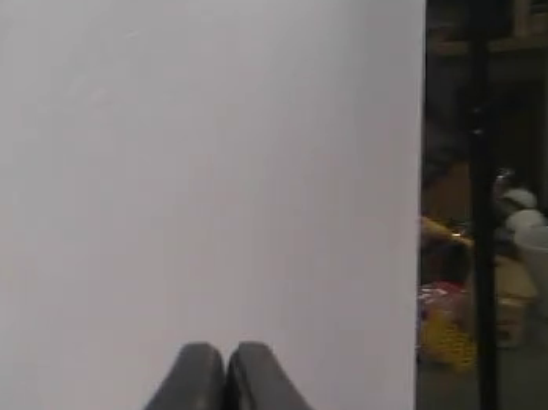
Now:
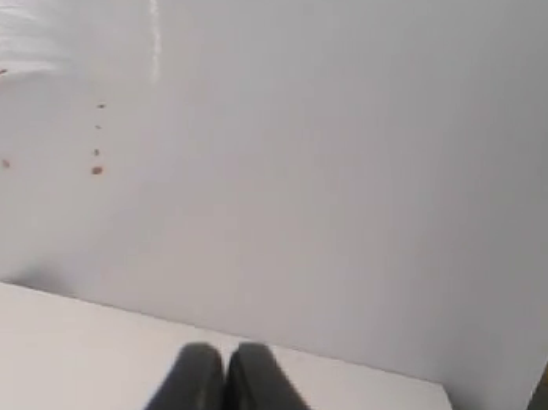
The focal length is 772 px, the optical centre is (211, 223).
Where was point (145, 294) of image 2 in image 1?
out of view
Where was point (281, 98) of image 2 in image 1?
[94, 268]
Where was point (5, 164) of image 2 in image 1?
out of view
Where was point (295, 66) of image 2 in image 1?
[96, 237]
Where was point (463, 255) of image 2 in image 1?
[310, 345]
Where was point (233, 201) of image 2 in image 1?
[84, 375]
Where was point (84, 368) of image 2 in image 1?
out of view
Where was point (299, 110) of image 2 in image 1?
[114, 273]
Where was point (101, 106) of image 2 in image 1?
out of view
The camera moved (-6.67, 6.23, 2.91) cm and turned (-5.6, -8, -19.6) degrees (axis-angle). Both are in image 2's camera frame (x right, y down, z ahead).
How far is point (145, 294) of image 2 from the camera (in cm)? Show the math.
Match in image 1: out of view, so can't triangulate
Estimated depth: about 77.8 cm
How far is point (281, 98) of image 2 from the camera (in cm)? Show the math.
Match in image 1: (94, 268)
Lens distortion: small
With the camera's turn undone = (94, 268) rotated by (5.6, 8, 19.6) degrees = (205, 170)
Disparity in x = 205 - 281 = -76 px
Pixels from centre = 205 - 211 = -6 px
Depth = (focal length * move right - pixels from centre * move ahead) / disparity = (772 * (-6.67) - (-6) * 2.91) / (-76) = (-5149.24 - (-17.46)) / (-76) = -5131.78 / (-76) = 67.5 cm
